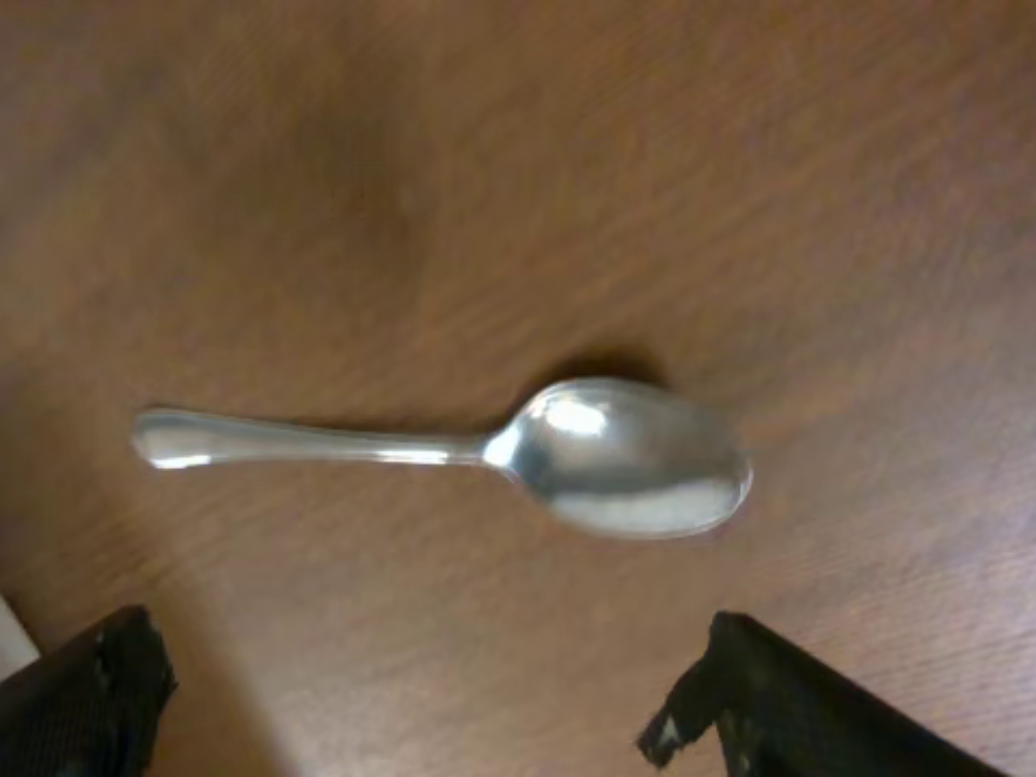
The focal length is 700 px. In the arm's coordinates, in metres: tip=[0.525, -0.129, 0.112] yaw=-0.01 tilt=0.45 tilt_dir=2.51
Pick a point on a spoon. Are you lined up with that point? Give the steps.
Spoon: pixel (611, 450)
Where the gripper would land: (570, 453)
Offset right in the image ≈ 0.011 m
Offset up in the image ≈ 0.002 m
Image right, in the arm's axes = (cos(yaw), sin(yaw)) = (cos(-0.01), sin(-0.01)) = (1.000, -0.010)
Image up, in the arm's axes = (-sin(yaw), cos(yaw)) = (0.010, 1.000)
Move = offset right × image right + offset up × image up = 0.011 × (1.000, -0.010) + 0.002 × (0.010, 1.000) = (0.011, 0.002) m
Goal = tip + move = (0.525, -0.129) + (0.011, 0.002) = (0.536, -0.127) m
Length of the move = √(0.011² + 0.002²) = 0.011 m
Lined up (within 0.02 m)? 0.011 < 0.02, so yes
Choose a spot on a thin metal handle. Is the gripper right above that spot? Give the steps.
Thin metal handle: pixel (184, 439)
Where the gripper would land: (570, 453)
Offset right in the image ≈ -0.129 m
Offset up in the image ≈ -0.008 m
Image right, in the arm's axes = (cos(yaw), sin(yaw)) = (cos(-0.01), sin(-0.01)) = (1.000, -0.010)
Image up, in the arm's axes = (-sin(yaw), cos(yaw)) = (0.010, 1.000)
Move = offset right × image right + offset up × image up = -0.129 × (1.000, -0.010) + (-0.008) × (0.010, 1.000) = (-0.129, -0.007) m
Goal = tip + move = (0.525, -0.129) + (-0.129, -0.007) = (0.396, -0.136) m
Length of the move = √((-0.129)² + (-0.007)²) = 0.129 m
Lined up (within 0.02 m)? 0.129 ≥ 0.02, so no
